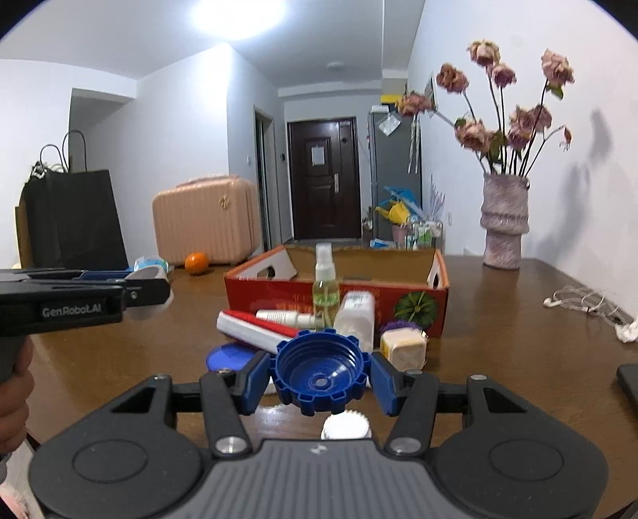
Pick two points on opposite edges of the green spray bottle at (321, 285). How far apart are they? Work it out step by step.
Physical span ~ 3.1 cm
Edges: (312, 285), (339, 285)
Span in pixels = 339 - 312 = 27 px
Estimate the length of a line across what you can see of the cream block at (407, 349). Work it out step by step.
Physical span ~ 5.0 cm
Edges: (379, 347), (426, 351)
Span in pixels = sqrt((426 - 379)**2 + (351 - 347)**2) = 47 px
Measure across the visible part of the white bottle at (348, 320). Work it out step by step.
Physical span ~ 4.2 cm
Edges: (334, 320), (374, 322)
Span in pixels = sqrt((374 - 334)**2 + (322 - 320)**2) = 40 px
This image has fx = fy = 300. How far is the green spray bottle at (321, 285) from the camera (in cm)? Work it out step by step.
Depth = focal length * physical span / span in pixels = 300 * 3.1 / 27 = 34.4 cm
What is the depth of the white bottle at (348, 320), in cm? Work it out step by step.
Depth = focal length * physical span / span in pixels = 300 * 4.2 / 40 = 31.5 cm
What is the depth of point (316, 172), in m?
4.71
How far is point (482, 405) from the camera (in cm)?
6.9
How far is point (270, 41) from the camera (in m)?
2.39
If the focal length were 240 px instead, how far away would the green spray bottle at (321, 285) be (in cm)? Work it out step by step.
Depth = focal length * physical span / span in pixels = 240 * 3.1 / 27 = 27.6 cm
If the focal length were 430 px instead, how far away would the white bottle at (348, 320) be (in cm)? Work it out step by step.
Depth = focal length * physical span / span in pixels = 430 * 4.2 / 40 = 45.1 cm
